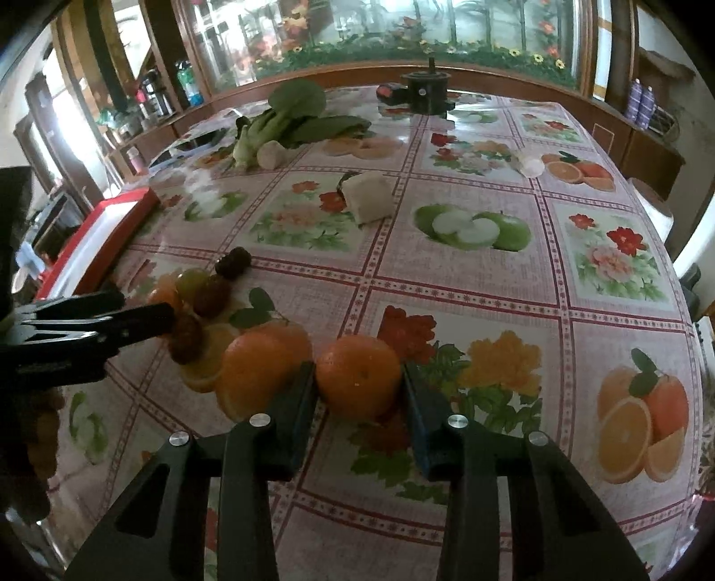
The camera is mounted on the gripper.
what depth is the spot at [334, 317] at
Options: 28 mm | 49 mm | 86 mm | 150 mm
150 mm
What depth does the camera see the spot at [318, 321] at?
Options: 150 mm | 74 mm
150 mm
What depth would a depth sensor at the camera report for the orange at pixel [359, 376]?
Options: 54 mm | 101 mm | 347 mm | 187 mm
101 mm
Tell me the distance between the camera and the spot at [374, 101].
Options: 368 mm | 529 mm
368 mm
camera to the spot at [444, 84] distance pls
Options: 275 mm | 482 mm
275 mm
